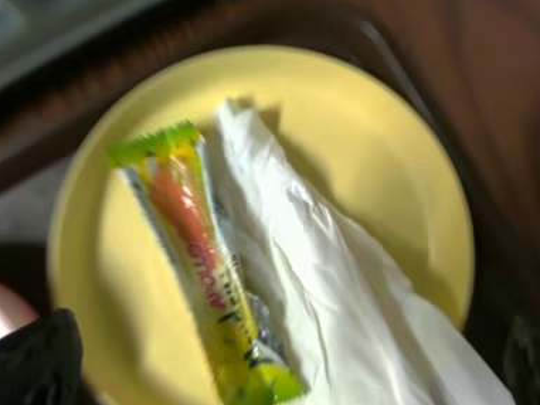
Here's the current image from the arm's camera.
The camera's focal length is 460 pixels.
The estimated distance from the surface at <404, 327> to the surface at <0, 401> is 16 centimetres.
As the crow flies, the surface at <190, 87> to the surface at <363, 98> is 8 centimetres.
The camera is separated from the surface at <17, 200> by 23 centimetres.
From the surface at <17, 200> to the surface at <295, 230> it is 14 centimetres.
From the viewpoint of this photo, the surface at <190, 87> is 22 centimetres away.
Comparing the surface at <0, 401> with the surface at <227, 169>, the object at greater depth is the surface at <227, 169>.
